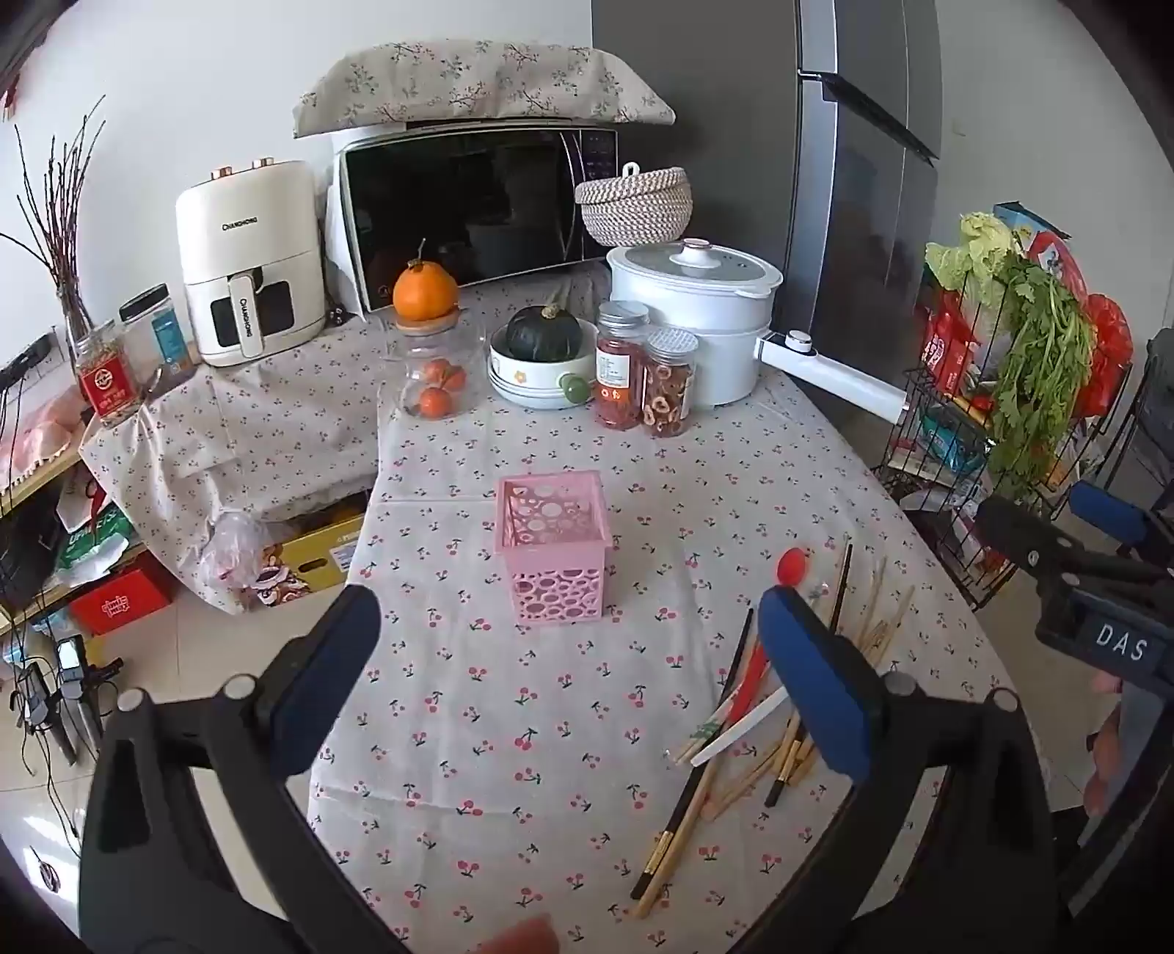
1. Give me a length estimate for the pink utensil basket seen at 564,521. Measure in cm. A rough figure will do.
12 centimetres.
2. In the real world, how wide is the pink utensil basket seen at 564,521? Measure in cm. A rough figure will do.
7 centimetres.
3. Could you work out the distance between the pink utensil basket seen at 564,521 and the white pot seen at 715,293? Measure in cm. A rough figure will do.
31 centimetres.
